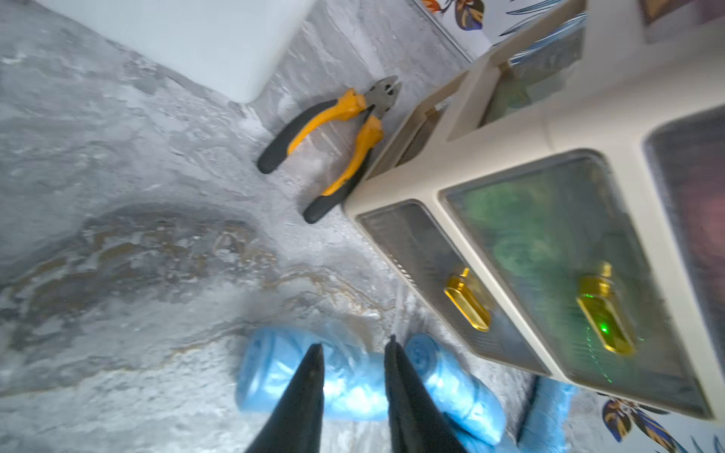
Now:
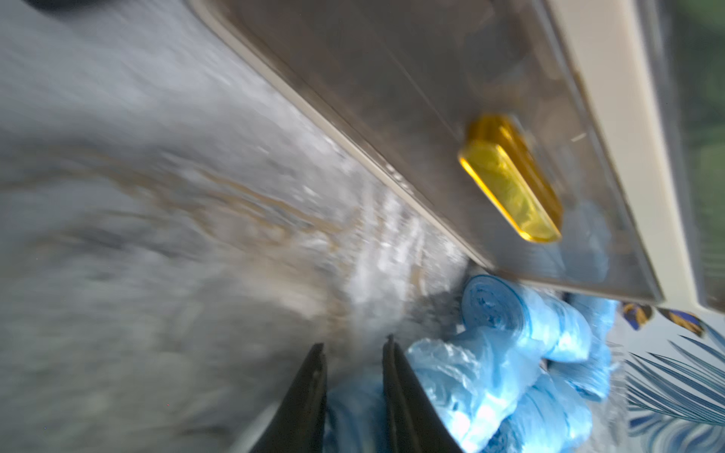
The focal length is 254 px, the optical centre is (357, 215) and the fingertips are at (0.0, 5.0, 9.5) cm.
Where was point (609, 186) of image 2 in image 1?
[503, 314]
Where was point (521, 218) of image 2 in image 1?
[472, 318]
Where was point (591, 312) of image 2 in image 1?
[550, 400]
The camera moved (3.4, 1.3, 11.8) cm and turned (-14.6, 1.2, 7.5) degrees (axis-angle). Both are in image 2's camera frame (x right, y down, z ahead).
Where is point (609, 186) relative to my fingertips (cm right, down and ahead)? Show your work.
In image 1: (503, 314)
Lens distortion: small
Without the rotation = (503, 314) rotated by (14.6, -1.2, -7.5) degrees = (495, 226)
Disparity in x = 495 - 609 = -114 px
Pixels from centre = 495 - 357 = 138 px
Depth = (focal length × move right - pixels from centre × move ahead) / disparity = (254 × 3.4 - 138 × 11.8) / (-114) = (863.6 - 1628.4) / (-114) = -764.8 / (-114) = 6.7 cm
Right of the camera = (x - centre x) × depth / focal length = (609 - 357) × 6.7 / 254 = 6.6 cm
Down from the camera = (y - centre y) × depth / focal length = (186 - 215) × 6.7 / 254 = -0.8 cm
From the fingertips = (right, down, depth) - fingertips = (6.6, -0.8, 6.7) - (0.0, 5.0, 9.5) = (6.6, -5.8, -2.8) cm
Would the fingertips close on that exact spot? no
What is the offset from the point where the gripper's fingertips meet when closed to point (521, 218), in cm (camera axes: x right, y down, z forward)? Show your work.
In image 1: (472, 318)
Lens distortion: small
Without the rotation = (472, 318) rotated by (14.6, -1.2, -7.5) degrees = (467, 234)
Disparity in x = 467 - 521 = -54 px
Pixels from centre = 467 - 357 = 110 px
Depth = (focal length × move right - pixels from centre × move ahead) / disparity = (254 × 3.4 - 110 × 11.8) / (-54) = (863.6 - 1298) / (-54) = -434.4 / (-54) = 8.0 cm
Right of the camera = (x - centre x) × depth / focal length = (521 - 357) × 8.0 / 254 = 5.2 cm
Down from the camera = (y - centre y) × depth / focal length = (218 - 215) × 8.0 / 254 = 0.1 cm
From the fingertips = (right, down, depth) - fingertips = (5.2, 0.1, 8.0) - (0.0, 5.0, 9.5) = (5.2, -4.9, -1.5) cm
Would the fingertips close on that exact spot? no
